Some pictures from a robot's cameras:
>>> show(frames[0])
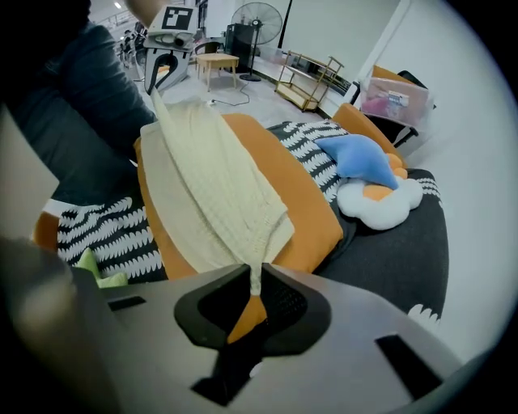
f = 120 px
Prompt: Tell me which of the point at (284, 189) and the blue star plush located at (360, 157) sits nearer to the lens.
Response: point at (284, 189)

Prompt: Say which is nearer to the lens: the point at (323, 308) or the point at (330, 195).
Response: point at (323, 308)

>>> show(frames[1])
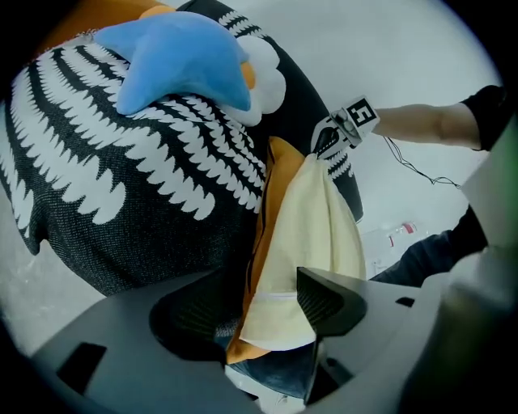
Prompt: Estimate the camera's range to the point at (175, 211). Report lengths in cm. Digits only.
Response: 12.0

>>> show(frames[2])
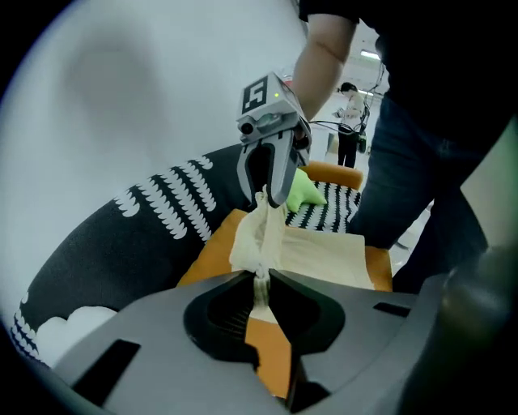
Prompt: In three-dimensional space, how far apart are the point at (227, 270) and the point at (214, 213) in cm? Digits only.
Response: 21.3

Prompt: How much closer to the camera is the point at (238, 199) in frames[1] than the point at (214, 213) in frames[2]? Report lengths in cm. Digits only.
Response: 19.9

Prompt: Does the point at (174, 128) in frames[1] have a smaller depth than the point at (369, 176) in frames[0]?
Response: Yep.

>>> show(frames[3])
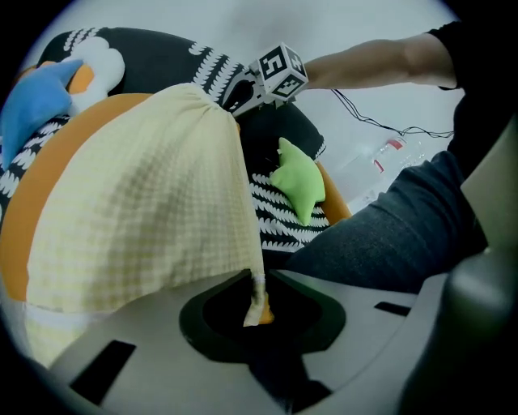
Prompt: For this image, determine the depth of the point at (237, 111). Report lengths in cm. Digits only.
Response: 24.1

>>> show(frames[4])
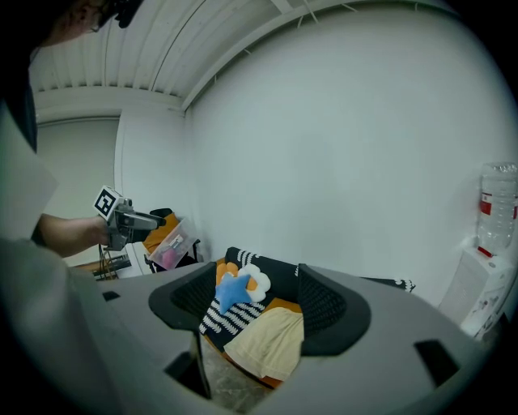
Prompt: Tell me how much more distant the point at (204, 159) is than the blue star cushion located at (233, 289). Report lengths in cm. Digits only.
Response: 64.4

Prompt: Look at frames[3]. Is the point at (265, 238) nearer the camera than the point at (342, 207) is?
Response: Yep.

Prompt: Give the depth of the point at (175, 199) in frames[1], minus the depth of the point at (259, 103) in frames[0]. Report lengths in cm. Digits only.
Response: -115.6

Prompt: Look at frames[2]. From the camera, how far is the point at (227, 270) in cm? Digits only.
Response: 25.2

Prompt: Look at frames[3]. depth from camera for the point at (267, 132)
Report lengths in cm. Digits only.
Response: 48.1

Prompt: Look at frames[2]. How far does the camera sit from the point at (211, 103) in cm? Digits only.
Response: 36.3

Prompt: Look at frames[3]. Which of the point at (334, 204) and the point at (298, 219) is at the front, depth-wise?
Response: point at (298, 219)

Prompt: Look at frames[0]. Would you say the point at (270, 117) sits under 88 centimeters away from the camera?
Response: Nope.

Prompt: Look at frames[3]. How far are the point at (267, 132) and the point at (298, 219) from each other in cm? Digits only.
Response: 38.8

